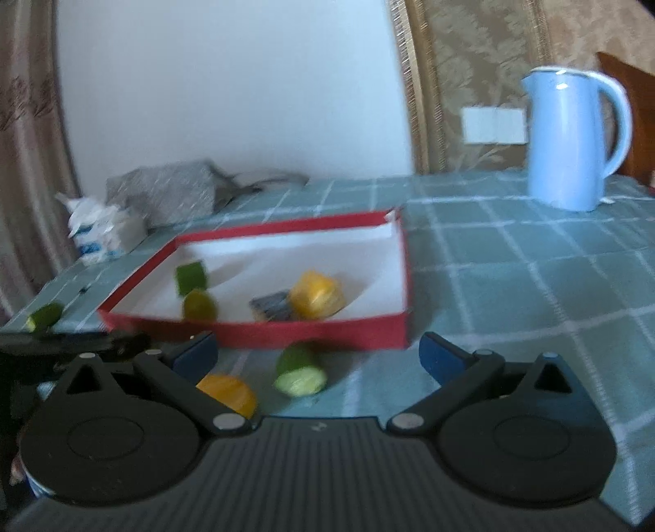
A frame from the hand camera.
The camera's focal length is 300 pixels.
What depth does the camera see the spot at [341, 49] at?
655 millimetres
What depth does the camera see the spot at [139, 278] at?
343 millimetres
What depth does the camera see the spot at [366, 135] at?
757 millimetres
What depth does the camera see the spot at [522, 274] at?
258 millimetres
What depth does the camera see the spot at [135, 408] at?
53 millimetres
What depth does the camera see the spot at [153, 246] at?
518 millimetres
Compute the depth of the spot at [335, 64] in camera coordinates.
677 millimetres
